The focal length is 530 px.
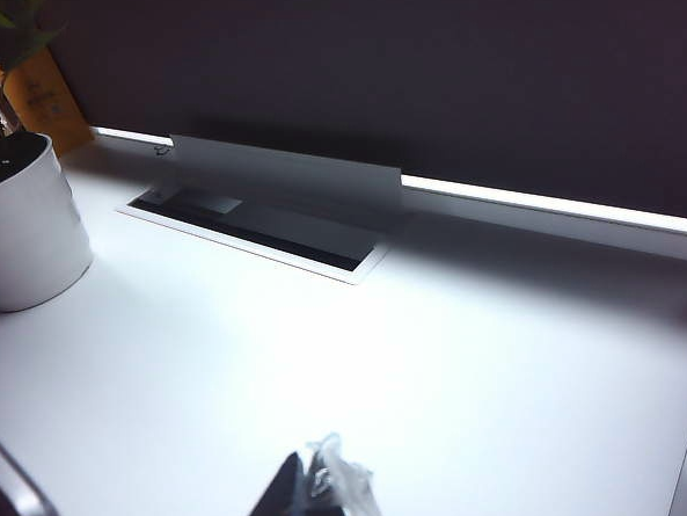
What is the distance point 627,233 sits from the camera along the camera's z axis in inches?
17.88

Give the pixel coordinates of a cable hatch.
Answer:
[257, 222]

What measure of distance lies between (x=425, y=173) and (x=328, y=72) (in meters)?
0.15

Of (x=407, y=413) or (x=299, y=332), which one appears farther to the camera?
(x=299, y=332)

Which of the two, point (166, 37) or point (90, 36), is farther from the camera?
point (90, 36)

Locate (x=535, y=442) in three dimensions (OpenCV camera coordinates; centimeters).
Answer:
(11.8, 11.3, 32.3)

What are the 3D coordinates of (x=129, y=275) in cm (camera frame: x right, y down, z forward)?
(-22.9, 1.8, 57.1)

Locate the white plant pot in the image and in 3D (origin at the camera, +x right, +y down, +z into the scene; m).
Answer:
(24, 230), at (-0.301, -0.026, 0.508)

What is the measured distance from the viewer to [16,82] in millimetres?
836

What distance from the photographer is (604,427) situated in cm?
32.0

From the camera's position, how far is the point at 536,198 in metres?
0.50

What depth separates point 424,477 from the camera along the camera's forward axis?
321 mm

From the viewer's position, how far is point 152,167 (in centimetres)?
79.6

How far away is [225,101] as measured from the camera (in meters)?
0.68

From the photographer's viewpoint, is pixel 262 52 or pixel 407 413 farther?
pixel 262 52

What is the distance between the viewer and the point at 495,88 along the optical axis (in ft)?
1.47

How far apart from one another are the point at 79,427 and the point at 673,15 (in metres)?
0.51

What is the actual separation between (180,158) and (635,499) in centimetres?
66.6

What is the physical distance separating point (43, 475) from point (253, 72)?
45.0 centimetres
